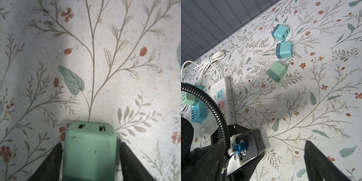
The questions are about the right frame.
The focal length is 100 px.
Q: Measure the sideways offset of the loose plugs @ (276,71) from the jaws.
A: right 3.8 centimetres
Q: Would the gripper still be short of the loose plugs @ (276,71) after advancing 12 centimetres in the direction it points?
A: yes
